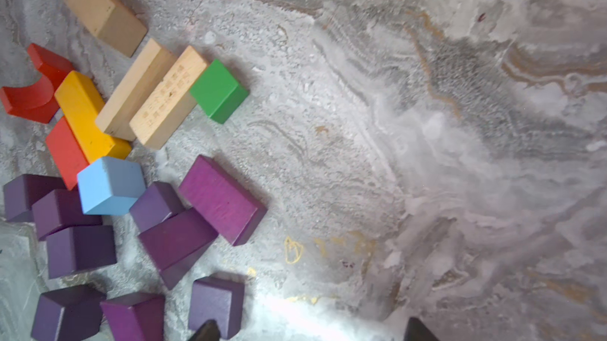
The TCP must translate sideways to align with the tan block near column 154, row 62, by 11.3 centimeters left.
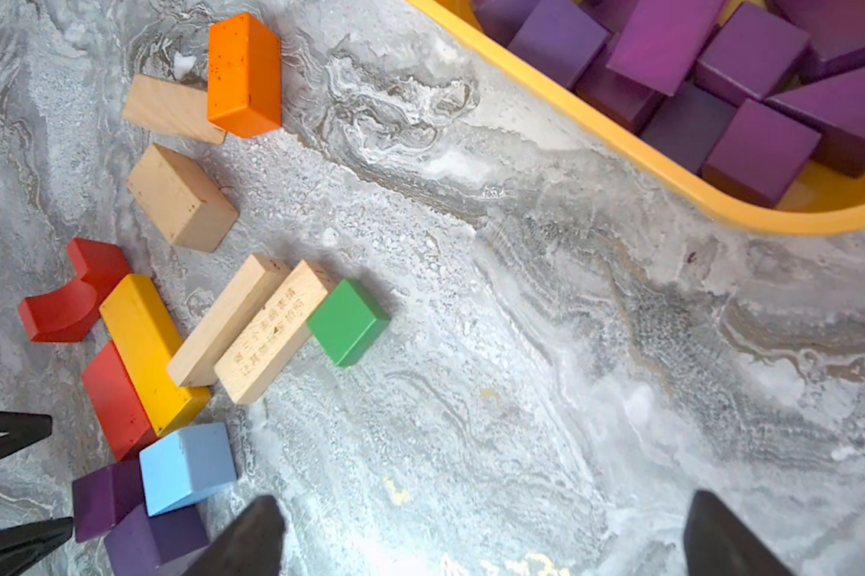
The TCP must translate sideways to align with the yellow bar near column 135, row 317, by 20.1 centimeters left.
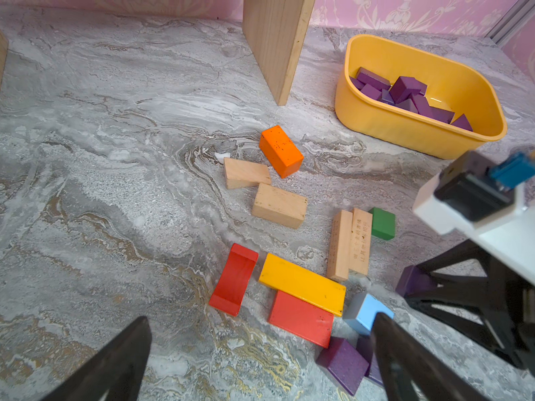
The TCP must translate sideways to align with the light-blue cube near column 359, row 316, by 9.3 centimeters right.
